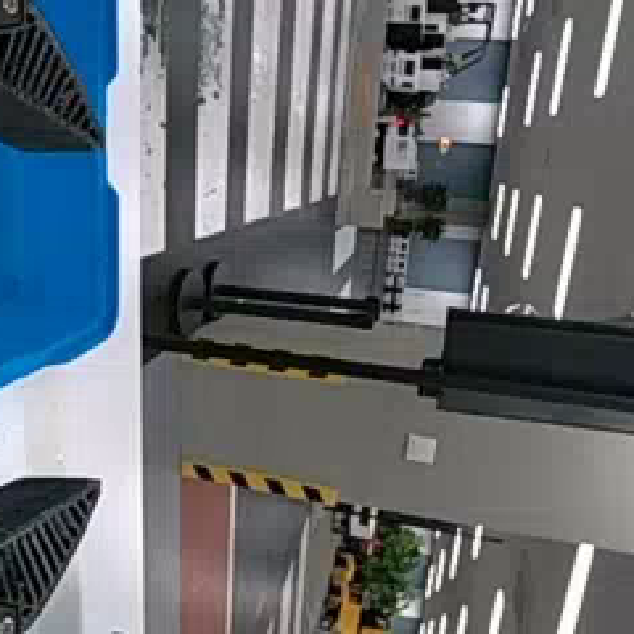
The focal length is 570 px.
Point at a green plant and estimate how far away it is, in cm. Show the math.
Position in the image: (389, 566)
Edge pixels: (363, 568), (410, 577)
Span in pixels = sqrt((410 - 363)^2 + (577 - 568)^2) = 48 px
Actual span ≈ 84.8 cm
Depth = focal length * actual span / span in pixels = 570 * 84.8 / 48 = 1007.0 cm
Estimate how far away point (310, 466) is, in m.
2.723
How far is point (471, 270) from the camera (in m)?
11.623
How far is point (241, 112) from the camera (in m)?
3.123
